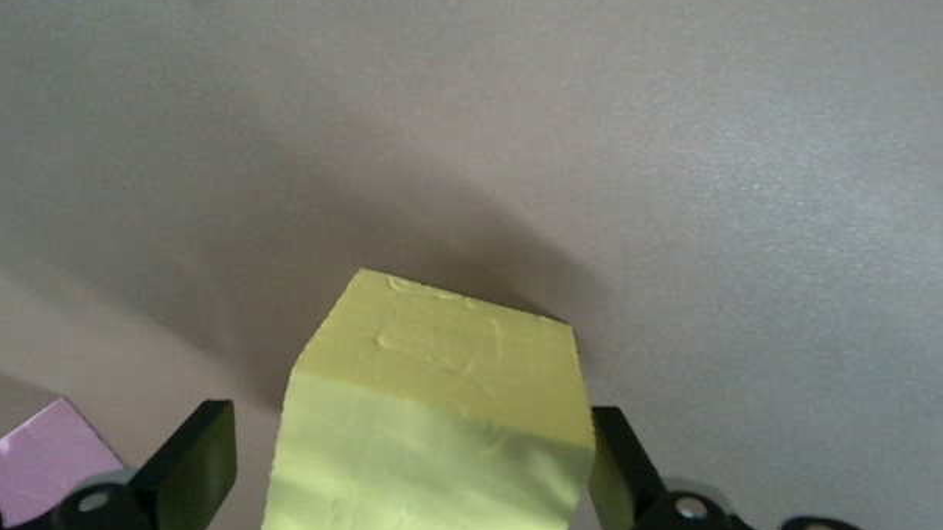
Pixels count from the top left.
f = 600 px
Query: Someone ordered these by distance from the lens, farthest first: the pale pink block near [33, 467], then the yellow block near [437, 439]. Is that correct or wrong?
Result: correct
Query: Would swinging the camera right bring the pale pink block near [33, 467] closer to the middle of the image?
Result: no
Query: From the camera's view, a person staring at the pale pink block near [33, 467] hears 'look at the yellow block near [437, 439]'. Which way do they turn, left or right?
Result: right
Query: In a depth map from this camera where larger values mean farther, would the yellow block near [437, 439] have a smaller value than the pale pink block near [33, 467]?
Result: yes
